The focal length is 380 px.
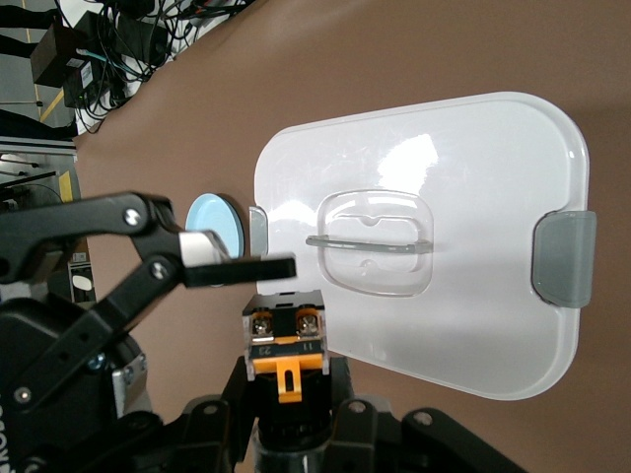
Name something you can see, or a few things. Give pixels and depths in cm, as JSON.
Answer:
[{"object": "switch", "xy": [287, 341], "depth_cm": 12.6}]

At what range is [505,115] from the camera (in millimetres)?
270

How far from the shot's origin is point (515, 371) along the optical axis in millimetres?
283

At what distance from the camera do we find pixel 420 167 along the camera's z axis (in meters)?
0.316

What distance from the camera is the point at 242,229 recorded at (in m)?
0.698

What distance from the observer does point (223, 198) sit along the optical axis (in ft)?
2.345

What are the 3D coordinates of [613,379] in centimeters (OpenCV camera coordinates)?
(28.9, 13.9, 37.0)

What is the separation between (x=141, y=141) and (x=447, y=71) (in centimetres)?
75.4

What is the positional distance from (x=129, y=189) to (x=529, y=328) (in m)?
0.926

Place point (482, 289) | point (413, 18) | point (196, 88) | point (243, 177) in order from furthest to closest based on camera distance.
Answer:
point (196, 88) → point (243, 177) → point (413, 18) → point (482, 289)

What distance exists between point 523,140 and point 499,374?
17.6 centimetres

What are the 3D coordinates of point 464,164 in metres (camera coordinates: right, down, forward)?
(0.113, -0.057, 0.292)

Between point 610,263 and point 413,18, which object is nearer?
point 610,263

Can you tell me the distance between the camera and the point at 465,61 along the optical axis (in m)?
0.432

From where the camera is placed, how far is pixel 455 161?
11.66 inches

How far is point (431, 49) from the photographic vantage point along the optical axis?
45.6cm

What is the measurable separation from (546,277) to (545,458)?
280 mm

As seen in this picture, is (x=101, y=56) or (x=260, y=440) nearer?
(x=260, y=440)
